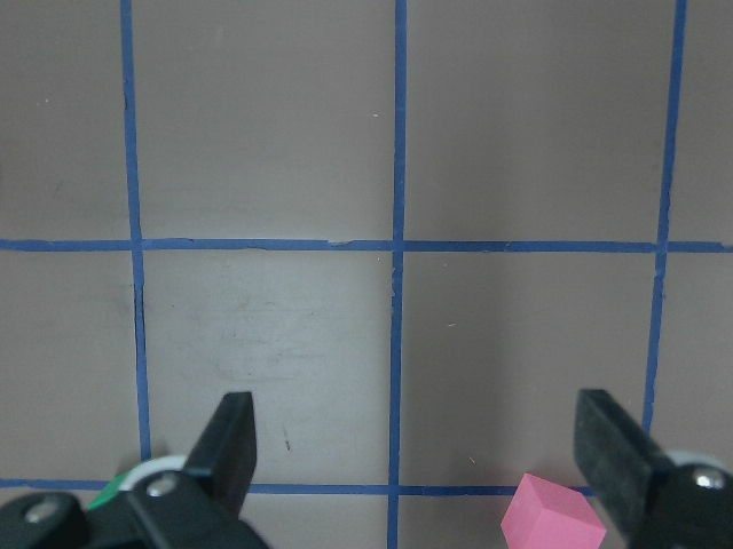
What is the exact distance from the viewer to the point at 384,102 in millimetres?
466

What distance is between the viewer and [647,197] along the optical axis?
0.47 metres

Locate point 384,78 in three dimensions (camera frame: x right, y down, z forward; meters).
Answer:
(0.007, -0.168, 0.464)

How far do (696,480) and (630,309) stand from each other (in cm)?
42.8

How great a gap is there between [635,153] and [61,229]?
51.6 cm

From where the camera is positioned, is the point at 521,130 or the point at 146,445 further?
the point at 146,445

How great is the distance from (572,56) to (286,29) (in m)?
0.25

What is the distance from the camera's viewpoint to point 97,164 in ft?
1.56

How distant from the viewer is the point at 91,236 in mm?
483

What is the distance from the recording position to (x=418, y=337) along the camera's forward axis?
493 millimetres

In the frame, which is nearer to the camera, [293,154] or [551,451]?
[293,154]

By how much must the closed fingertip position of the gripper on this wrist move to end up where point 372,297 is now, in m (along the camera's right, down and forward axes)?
(-0.014, -0.015, 0.330)

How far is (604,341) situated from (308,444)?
0.29 m

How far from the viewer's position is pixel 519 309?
0.49m

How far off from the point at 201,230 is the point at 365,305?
0.536 ft

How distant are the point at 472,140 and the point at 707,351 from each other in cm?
29.2

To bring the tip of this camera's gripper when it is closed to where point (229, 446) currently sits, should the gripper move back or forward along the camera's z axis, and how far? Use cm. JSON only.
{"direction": "back", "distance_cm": 3.8}

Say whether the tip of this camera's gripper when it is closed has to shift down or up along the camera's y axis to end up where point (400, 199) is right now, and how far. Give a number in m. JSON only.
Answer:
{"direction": "up", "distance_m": 0.104}

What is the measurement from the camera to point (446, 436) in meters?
0.51

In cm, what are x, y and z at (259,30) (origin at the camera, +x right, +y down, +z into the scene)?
(-10.0, -20.8, 45.9)

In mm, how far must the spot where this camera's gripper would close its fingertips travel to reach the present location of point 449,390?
352

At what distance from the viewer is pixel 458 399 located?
19.70 inches

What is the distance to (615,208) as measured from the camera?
47.7cm

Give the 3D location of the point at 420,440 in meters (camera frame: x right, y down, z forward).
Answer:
(0.042, 0.160, 0.506)
